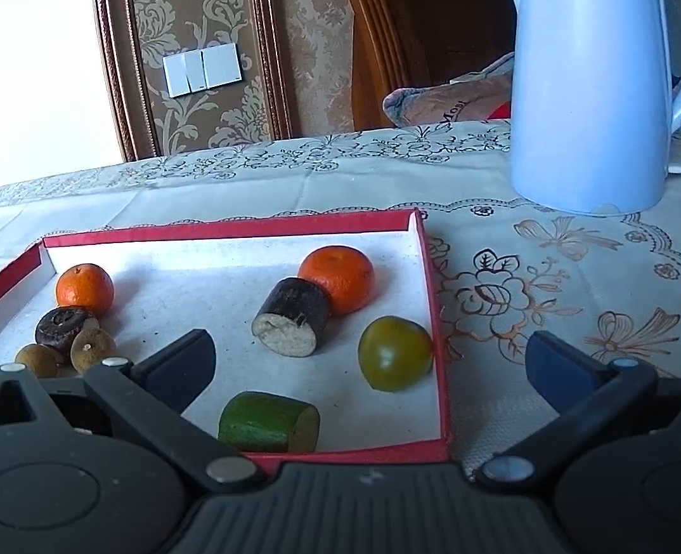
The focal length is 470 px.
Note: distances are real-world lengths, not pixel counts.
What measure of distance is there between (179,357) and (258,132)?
40.68 inches

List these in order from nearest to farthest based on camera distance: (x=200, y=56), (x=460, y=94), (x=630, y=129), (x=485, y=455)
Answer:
(x=485, y=455) < (x=630, y=129) < (x=200, y=56) < (x=460, y=94)

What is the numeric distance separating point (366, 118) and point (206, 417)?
1124 millimetres

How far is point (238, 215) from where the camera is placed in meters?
0.425

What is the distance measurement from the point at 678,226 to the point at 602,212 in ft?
0.217

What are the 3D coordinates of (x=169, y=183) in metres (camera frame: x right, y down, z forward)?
(-0.207, -0.108, 0.537)

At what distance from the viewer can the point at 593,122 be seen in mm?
311

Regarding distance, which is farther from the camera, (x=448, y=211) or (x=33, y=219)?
(x=33, y=219)

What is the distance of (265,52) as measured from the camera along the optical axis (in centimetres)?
99.9

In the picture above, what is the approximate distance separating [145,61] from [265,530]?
0.997 m

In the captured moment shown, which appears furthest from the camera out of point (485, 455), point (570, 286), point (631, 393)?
point (570, 286)

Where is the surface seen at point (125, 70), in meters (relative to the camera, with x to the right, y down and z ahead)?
(-0.441, -0.401, 0.816)

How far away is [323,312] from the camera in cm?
24.2

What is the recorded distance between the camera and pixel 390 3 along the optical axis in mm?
1102

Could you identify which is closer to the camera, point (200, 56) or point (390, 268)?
point (390, 268)

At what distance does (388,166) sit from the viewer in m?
0.481

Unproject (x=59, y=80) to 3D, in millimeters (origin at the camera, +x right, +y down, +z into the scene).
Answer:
(-579, -374, 773)

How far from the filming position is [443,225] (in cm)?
35.4

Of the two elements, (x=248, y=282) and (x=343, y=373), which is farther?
(x=248, y=282)

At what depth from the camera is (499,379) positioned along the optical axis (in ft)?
0.707

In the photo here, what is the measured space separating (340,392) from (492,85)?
3.792 feet

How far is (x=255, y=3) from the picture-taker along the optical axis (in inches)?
36.83

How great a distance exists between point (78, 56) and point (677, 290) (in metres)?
1.012
